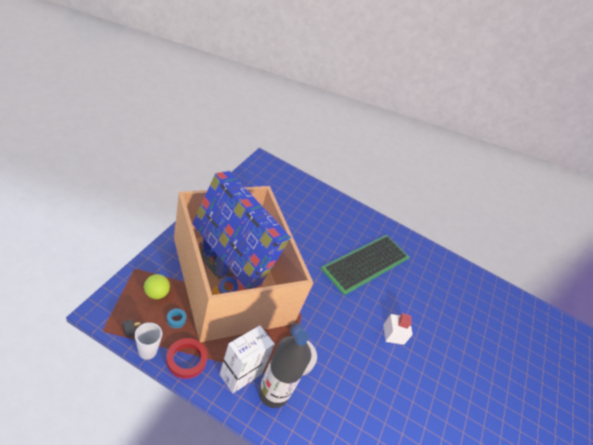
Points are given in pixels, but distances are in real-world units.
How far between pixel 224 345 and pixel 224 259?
0.251m

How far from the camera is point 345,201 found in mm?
1933

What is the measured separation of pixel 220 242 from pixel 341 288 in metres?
0.477

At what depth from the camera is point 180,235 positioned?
1460 mm

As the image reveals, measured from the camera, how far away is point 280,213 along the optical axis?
146.3 cm

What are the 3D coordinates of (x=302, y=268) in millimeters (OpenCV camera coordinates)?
(17, 133, 1335)

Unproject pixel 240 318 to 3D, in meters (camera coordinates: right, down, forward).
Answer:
(-0.159, 0.273, 1.311)

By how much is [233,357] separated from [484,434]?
791mm

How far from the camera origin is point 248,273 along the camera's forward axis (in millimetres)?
1301

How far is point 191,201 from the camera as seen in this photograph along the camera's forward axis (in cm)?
145.2

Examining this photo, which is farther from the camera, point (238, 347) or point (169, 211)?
point (169, 211)

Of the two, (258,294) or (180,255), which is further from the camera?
(180,255)

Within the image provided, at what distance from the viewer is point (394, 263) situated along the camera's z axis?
1.735m

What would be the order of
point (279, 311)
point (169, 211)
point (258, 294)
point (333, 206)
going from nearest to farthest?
point (258, 294) → point (279, 311) → point (333, 206) → point (169, 211)

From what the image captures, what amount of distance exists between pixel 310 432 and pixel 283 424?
0.078 metres

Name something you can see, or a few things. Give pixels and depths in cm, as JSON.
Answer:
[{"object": "bottle", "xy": [284, 370], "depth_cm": 110.8}, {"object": "box", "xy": [240, 230], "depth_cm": 128.7}]

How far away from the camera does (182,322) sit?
134.2 centimetres

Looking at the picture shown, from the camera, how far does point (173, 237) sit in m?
1.572
